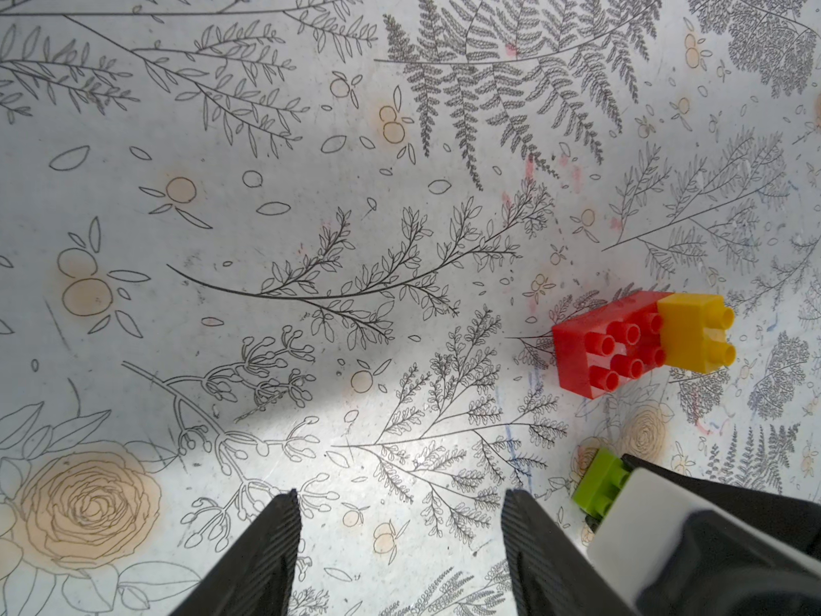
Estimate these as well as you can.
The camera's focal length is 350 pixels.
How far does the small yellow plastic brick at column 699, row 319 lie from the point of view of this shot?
15.4 cm

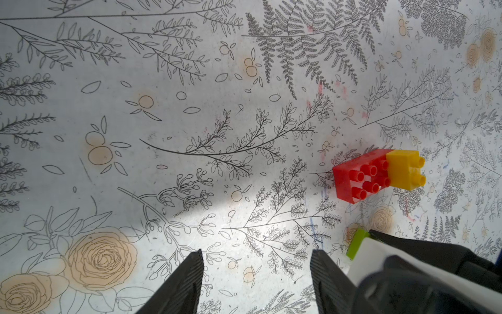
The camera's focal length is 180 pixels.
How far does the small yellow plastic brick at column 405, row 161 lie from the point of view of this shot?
15.6 cm

